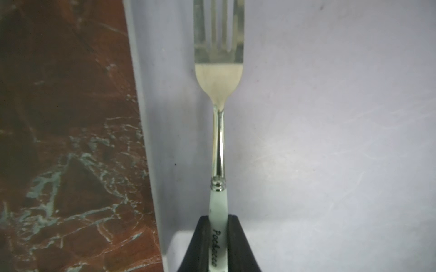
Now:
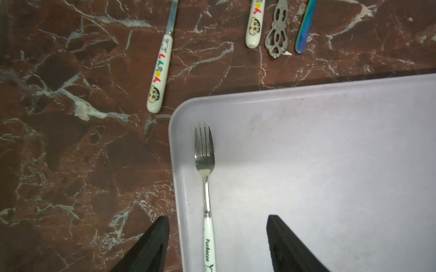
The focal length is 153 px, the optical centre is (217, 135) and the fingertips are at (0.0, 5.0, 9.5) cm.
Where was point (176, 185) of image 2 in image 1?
[149, 123]
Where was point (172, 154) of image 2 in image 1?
[137, 60]
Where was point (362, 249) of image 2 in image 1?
out of view
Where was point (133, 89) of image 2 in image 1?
out of view
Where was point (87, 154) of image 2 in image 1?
out of view
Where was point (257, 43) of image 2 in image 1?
out of view
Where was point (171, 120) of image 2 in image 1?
out of view
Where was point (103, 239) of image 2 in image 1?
[21, 217]
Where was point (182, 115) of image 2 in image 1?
out of view
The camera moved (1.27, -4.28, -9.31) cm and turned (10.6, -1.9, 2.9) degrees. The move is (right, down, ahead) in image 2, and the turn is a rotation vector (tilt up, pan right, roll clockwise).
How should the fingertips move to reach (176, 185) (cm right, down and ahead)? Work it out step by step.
In image 1: (149, 123)
Lens distortion: small, but non-square pixels can throw off triangulation
Depth: about 17.6 cm
Right of the camera: about -4.7 cm
Down from the camera: about 5.4 cm
Offset = (right, down, depth) - fingertips = (-4.7, 5.4, 17.6) - (0.0, 5.0, 9.5) = (-4.7, 0.4, 8.1) cm
Between the fingers? no
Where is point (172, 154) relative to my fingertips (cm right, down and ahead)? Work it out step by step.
In image 1: (137, 60)
Lens distortion: small
Corrected for the turn = (137, 60) rotated by (-10.6, 1.9, -2.9) degrees = (146, 97)
Shift in y = 97 - 154 = -57 px
Pixels from centre = 97 - 135 = -38 px
Depth = (focal length * move down - pixels from centre * move ahead) / shift = (153 * (-4.28) - (-38) * (-9.31)) / (-57) = (-654.84 - 353.78) / (-57) = -1008.62 / (-57) = 17.7 cm
Right of the camera = (x - centre x) * depth / focal length = (172 - 217) * 17.7 / 153 = -5.2 cm
Down from the camera = (y - centre y) * depth / focal length = (154 - 135) * 17.7 / 153 = 2.2 cm
Offset = (right, down, depth) - fingertips = (-5.2, 2.2, 17.7) - (0.0, 5.0, 9.5) = (-5.2, -2.8, 8.2) cm
Between the fingers? no
